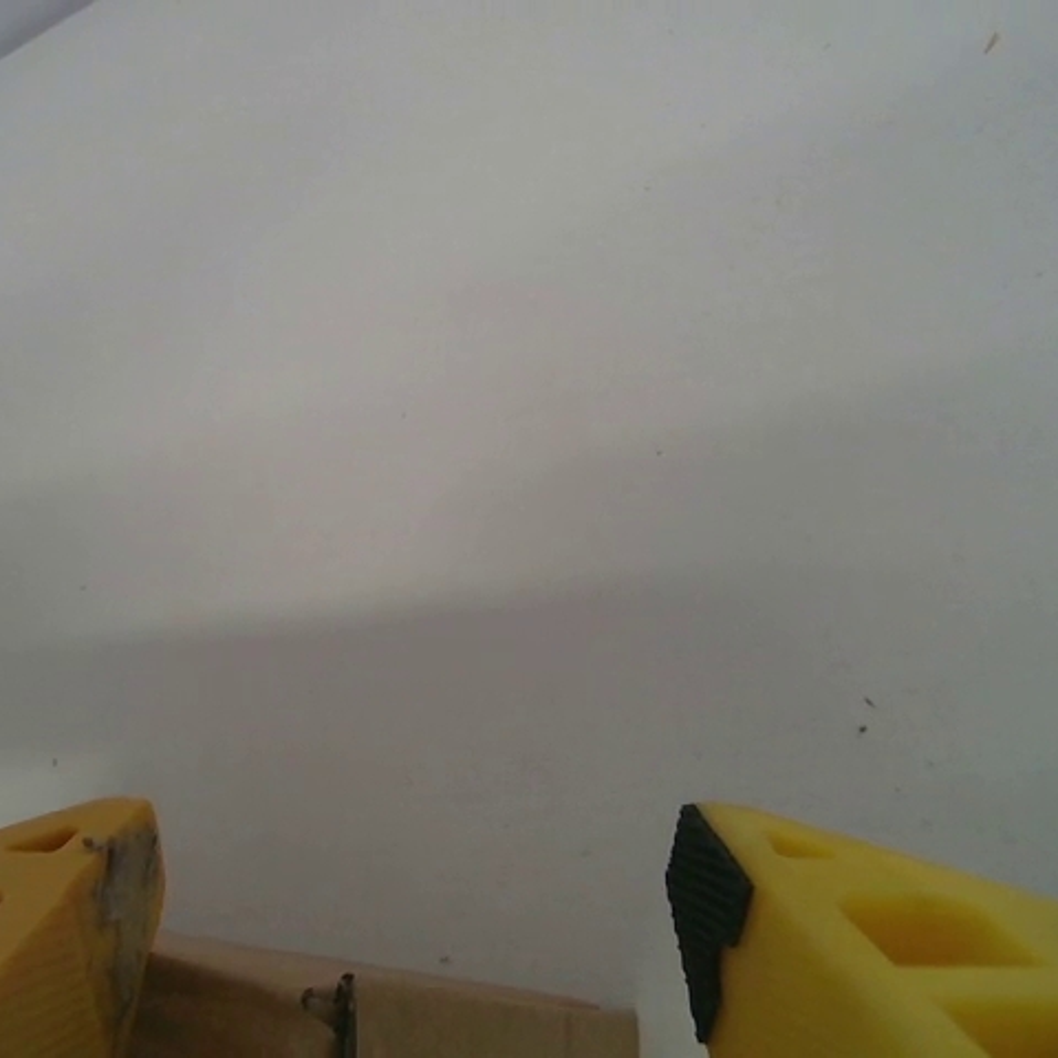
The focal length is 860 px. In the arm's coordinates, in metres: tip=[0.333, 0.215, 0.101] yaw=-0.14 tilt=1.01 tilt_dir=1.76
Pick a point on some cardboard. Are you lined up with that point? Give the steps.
Cardboard: pixel (217, 1001)
Spot straight below the gripper: (642, 901)
Gap right in the image ≈ -0.020 m
Gap up in the image ≈ -0.015 m
Image right, in the arm's axes = (cos(yaw), sin(yaw)) = (cos(-0.14), sin(-0.14)) = (0.990, -0.140)
Image up, in the arm's axes = (-sin(yaw), cos(yaw)) = (0.140, 0.990)
Move = gap right × image right + gap up × image up = -0.020 × (0.990, -0.140) + (-0.015) × (0.140, 0.990) = (-0.022, -0.012) m
Target = tip + move = (0.333, 0.215) + (-0.022, -0.012) = (0.311, 0.203) m
Length of the move = √((-0.022)² + (-0.012)²) = 0.025 m
Lined up (within 0.02 m)? 0.025 ≥ 0.02, so no
